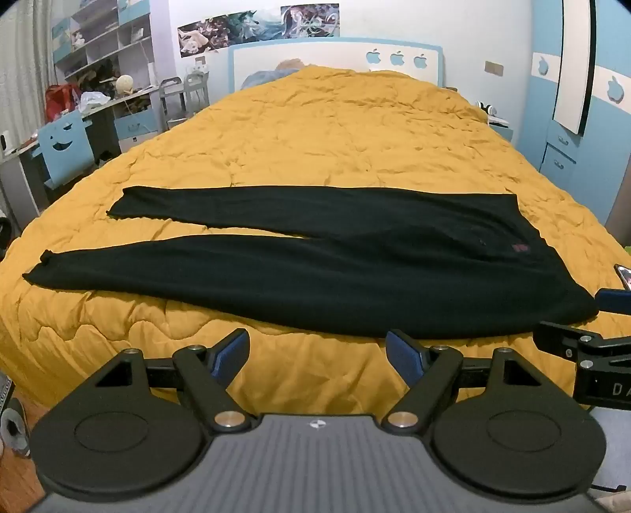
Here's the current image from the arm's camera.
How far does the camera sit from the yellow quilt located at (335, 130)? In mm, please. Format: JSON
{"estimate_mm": 889}

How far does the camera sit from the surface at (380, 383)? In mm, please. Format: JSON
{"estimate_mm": 296}

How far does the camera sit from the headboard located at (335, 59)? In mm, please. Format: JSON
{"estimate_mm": 1641}

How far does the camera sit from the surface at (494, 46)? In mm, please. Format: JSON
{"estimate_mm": 1376}

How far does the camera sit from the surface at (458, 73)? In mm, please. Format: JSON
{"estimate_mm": 1585}

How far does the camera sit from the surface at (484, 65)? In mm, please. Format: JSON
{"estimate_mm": 1490}

